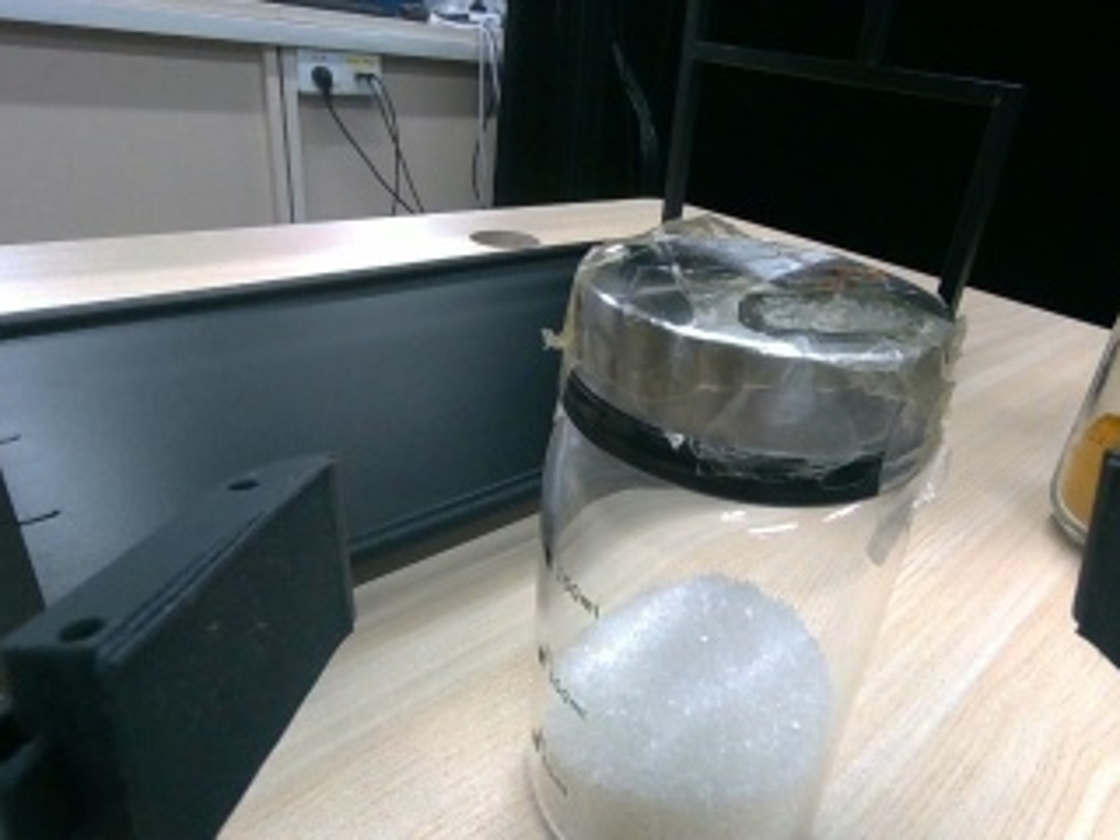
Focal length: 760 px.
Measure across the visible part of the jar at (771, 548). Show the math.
Real span ≈ 5.6 cm
Edge pixels: (544, 512), (896, 568)
Span in pixels = √((896 − 544)² + (568 − 512)²) = 356 px
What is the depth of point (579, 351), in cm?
11.0
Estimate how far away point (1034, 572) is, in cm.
25.6
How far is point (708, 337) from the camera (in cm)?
9.5
